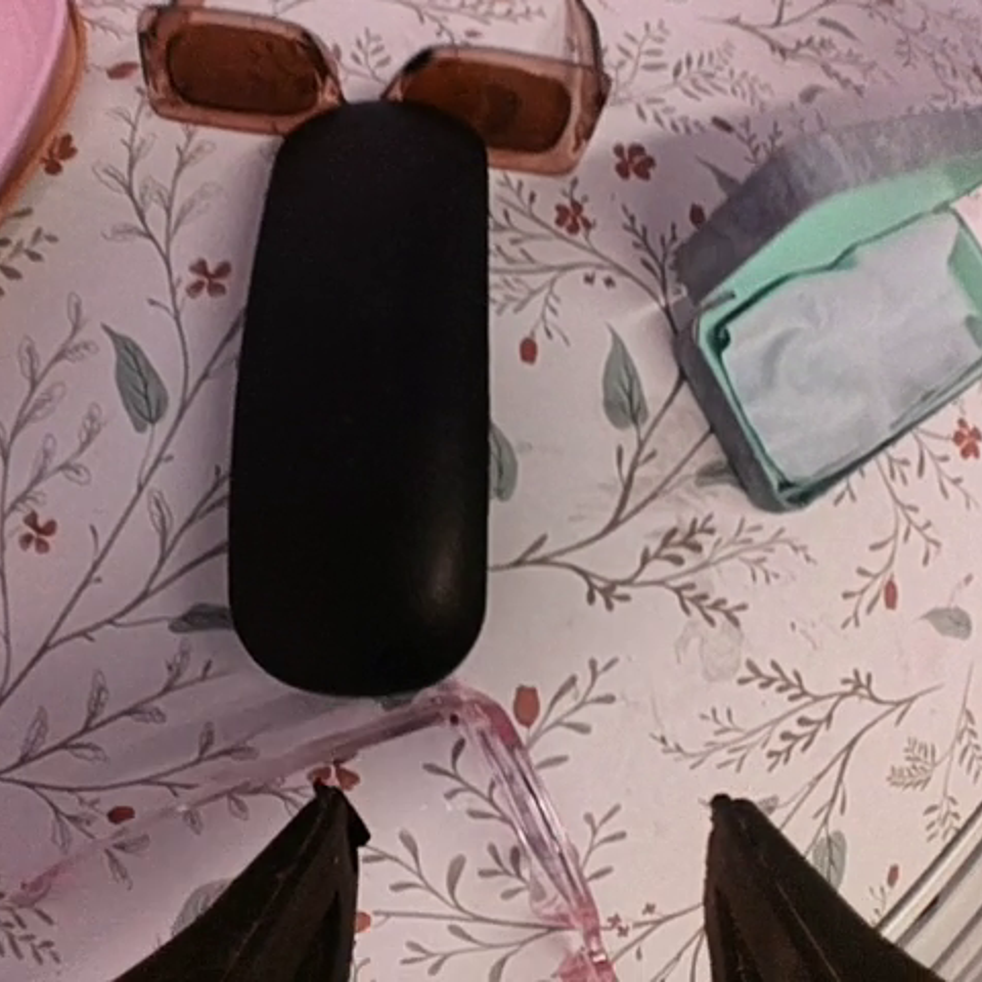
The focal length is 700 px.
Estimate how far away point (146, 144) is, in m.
0.18
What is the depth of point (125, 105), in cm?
18.4
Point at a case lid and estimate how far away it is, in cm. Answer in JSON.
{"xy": [835, 189], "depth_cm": 13.3}
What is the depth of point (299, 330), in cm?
15.2
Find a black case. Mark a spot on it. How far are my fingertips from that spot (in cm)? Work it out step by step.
Where the fingertips would meet: at (530, 834), depth ≈ 9.4 cm
Black case: at (359, 496), depth ≈ 14.9 cm
Ahead = object depth − fingertip depth = 14.9 − 9.4 = 5.5 cm
Right of the fingertips ≈ -3.7 cm
Down from the fingertips ≈ -4.9 cm
Distance = √(ahead² + right² + down²) = √(5.5² + (-3.7)² + (-4.9)²) = 8.2 cm
